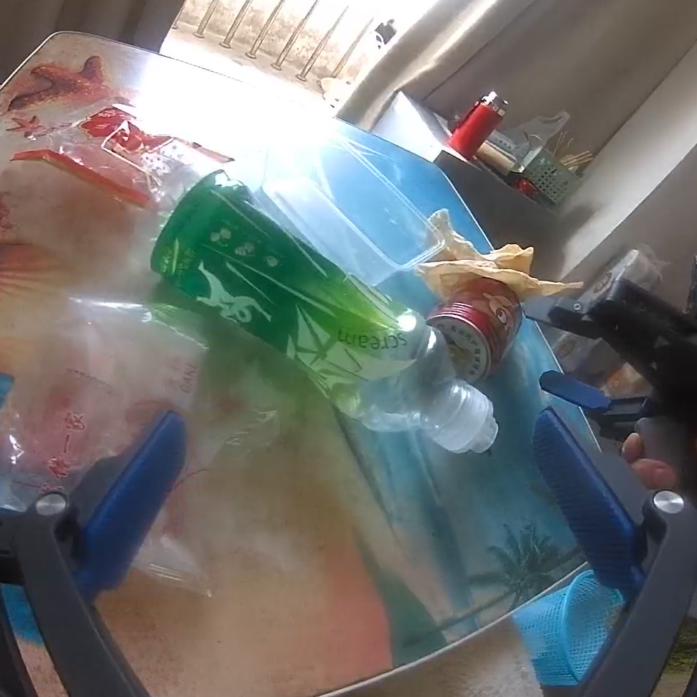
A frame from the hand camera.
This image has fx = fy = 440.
Q1. Could you tell me the width of the green plastic bottle? (Unit: centimetres) Use a full sentence.
A1. The real width of the green plastic bottle is roughly 5.1 cm.

Q2. Estimate depth: the green plastic bottle. (Unit: centimetres) Use a full sentence.
A2. The green plastic bottle sits 21.3 cm from the camera.

Q3. Estimate depth: the red can near (x=479, y=319). (Unit: centimetres) Use a full sentence.
A3. From the viewpoint of this photo, the red can near (x=479, y=319) is 28.1 cm away.

